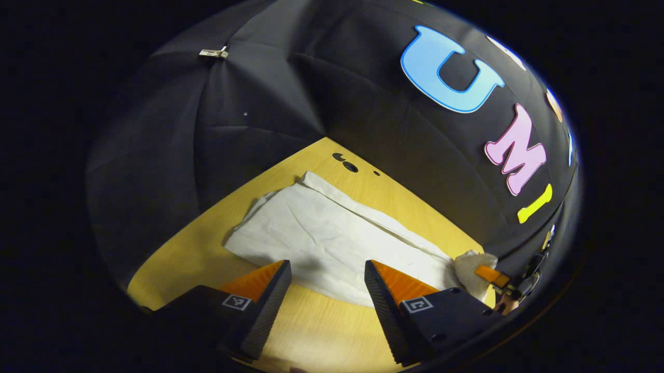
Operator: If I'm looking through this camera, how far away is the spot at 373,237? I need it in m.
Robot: 0.301 m or so.
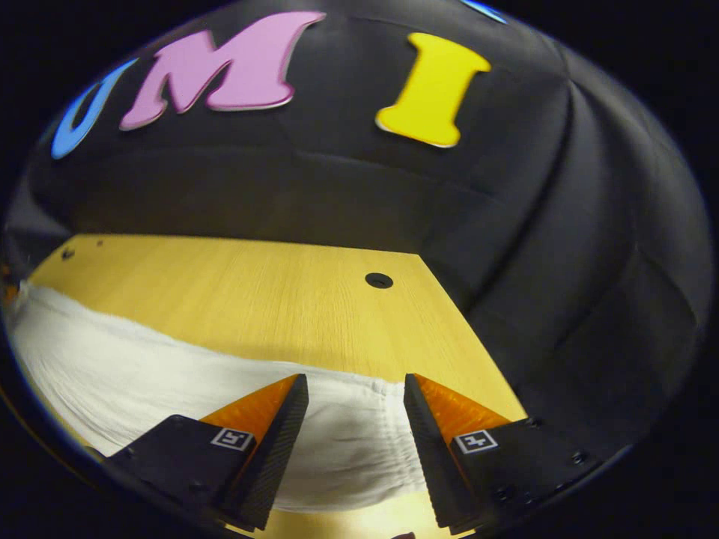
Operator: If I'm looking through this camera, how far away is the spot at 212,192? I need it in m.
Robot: 0.375 m or so.
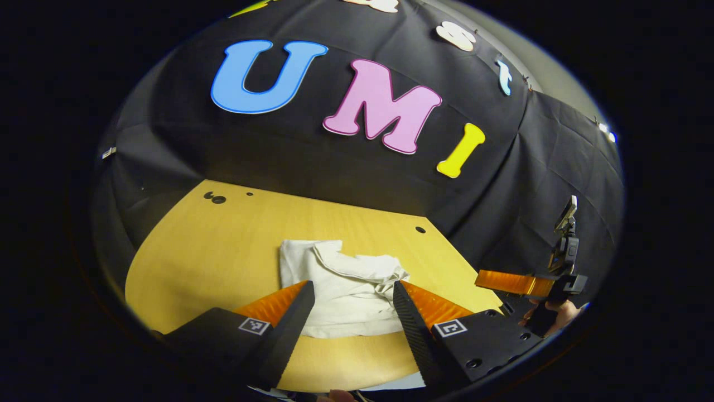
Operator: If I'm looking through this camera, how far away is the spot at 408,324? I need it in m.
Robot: 0.087 m or so.
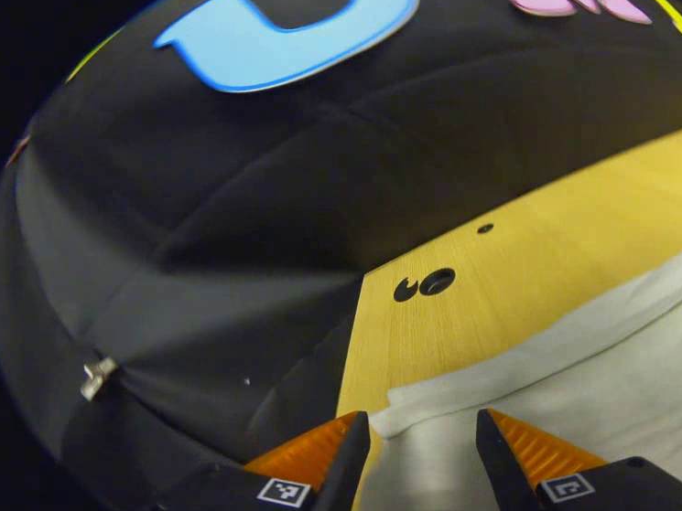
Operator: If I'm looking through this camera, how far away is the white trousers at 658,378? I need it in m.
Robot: 0.085 m or so.
